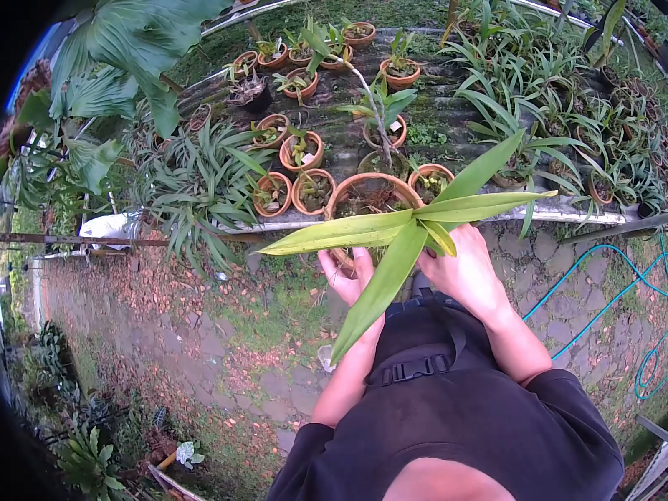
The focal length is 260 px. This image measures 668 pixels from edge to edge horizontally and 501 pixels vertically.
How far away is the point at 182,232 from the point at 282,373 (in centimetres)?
109.1

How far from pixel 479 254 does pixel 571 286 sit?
4.748 feet

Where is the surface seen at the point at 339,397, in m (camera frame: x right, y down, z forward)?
(0.001, 0.236, 0.365)

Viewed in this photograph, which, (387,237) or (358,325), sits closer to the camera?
(358,325)

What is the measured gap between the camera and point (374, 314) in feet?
0.535

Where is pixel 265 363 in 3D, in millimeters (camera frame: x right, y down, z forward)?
(-450, 699, 1476)

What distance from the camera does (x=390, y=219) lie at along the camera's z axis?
0.637 feet

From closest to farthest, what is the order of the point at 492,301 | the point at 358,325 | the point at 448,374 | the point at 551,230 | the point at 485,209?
the point at 358,325 < the point at 485,209 < the point at 492,301 < the point at 448,374 < the point at 551,230

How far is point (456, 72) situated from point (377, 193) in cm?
90.2

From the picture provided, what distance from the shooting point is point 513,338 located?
251 millimetres

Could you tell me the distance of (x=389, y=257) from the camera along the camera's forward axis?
0.190 metres

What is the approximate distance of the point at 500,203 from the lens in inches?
6.90

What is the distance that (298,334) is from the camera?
57.68 inches

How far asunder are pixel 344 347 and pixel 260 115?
108.5cm

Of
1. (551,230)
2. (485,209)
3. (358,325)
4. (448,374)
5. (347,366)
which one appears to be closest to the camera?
(358,325)

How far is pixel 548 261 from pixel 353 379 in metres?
1.386

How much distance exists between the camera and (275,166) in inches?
37.18

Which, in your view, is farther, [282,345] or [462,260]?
[282,345]

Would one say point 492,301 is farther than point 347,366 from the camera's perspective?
No

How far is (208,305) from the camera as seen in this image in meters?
1.588

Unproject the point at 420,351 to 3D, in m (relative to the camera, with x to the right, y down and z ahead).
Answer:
(0.124, 0.150, 0.342)

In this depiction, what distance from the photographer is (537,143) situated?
492 millimetres

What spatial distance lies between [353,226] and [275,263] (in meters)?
1.401
